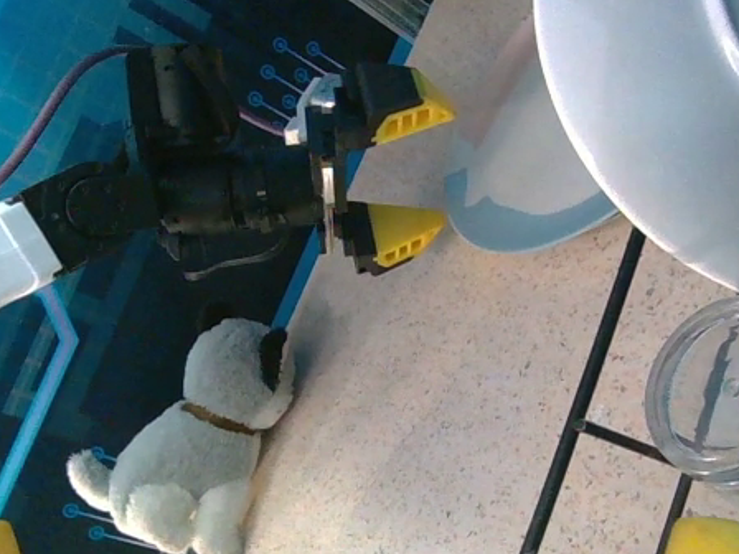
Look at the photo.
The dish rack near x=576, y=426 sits 13 centimeters from the gripper's fingertips.
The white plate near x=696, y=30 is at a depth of 19 centimeters.
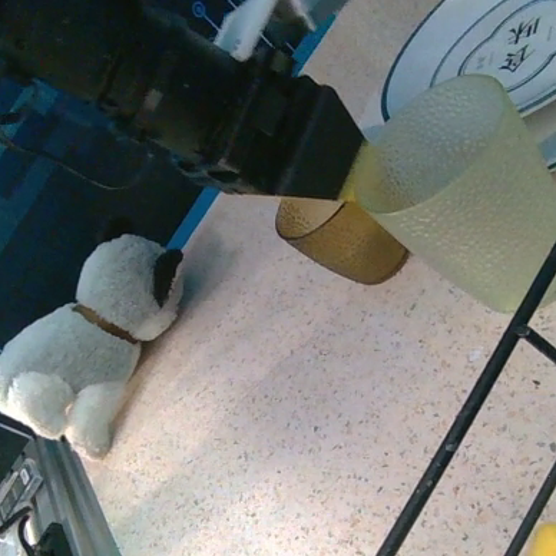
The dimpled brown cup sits 30 centimeters from the gripper's fingertips.
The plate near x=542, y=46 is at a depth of 37 centimeters.
